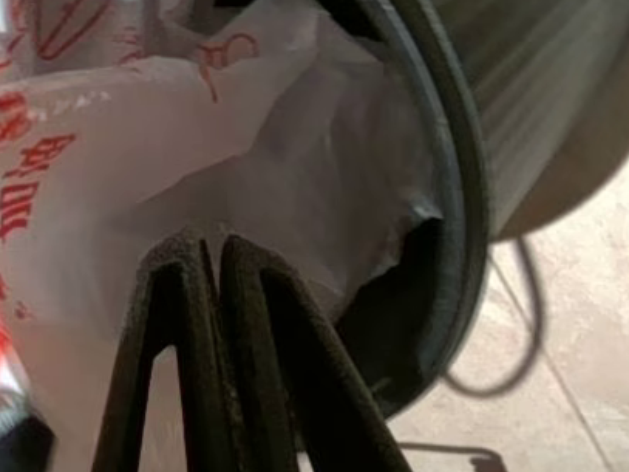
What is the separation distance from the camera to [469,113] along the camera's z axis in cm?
30.9

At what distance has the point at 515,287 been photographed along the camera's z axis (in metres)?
0.650

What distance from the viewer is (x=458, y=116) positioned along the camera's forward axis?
1.007 feet

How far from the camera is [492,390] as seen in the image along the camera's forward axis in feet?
2.247

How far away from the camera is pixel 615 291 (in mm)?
622

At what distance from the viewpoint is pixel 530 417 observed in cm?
67.9
